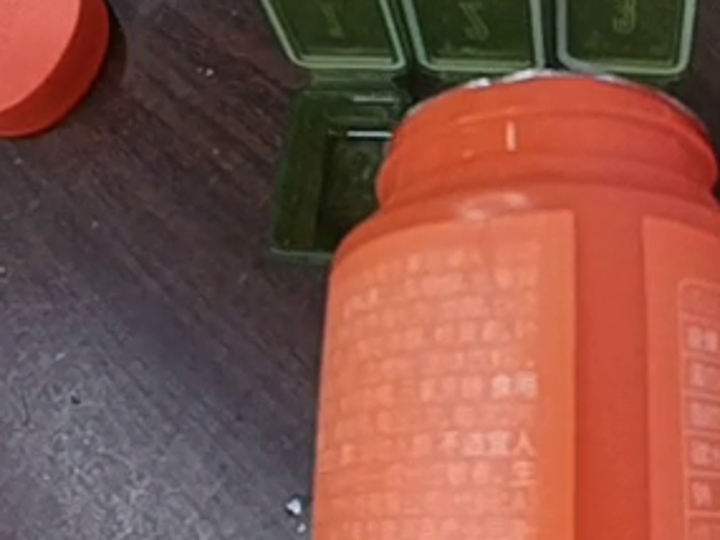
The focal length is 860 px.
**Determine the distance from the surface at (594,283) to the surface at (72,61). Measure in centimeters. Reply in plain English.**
The estimated distance from the surface at (72,61) to the surface at (594,283) is 18.2 cm.

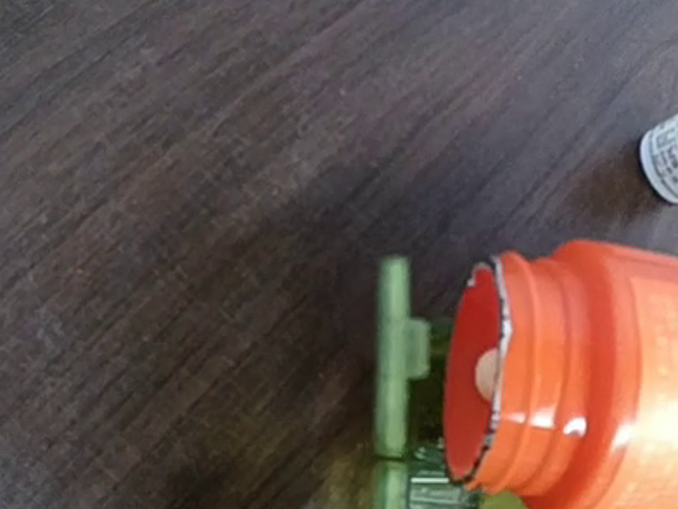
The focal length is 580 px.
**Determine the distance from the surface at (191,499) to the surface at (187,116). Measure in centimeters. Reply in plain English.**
The estimated distance from the surface at (187,116) to the surface at (191,499) is 9.1 cm.

